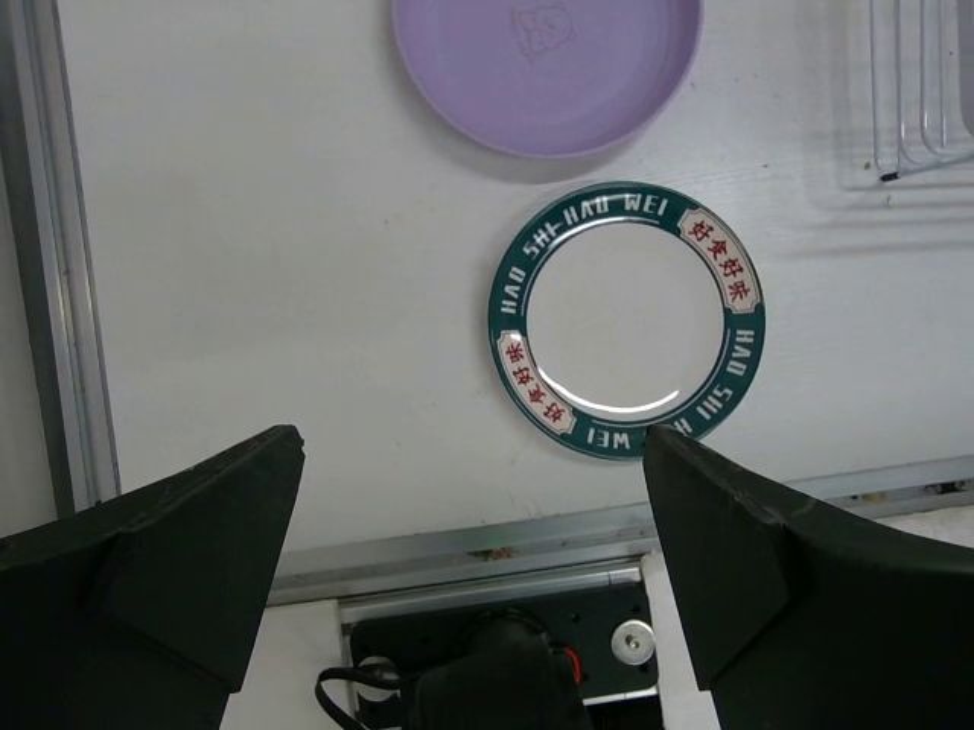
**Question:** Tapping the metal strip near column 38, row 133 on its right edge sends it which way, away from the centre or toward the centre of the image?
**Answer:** away from the centre

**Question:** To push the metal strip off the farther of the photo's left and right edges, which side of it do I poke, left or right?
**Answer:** left

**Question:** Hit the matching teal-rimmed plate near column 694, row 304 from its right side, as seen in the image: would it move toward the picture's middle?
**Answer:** yes

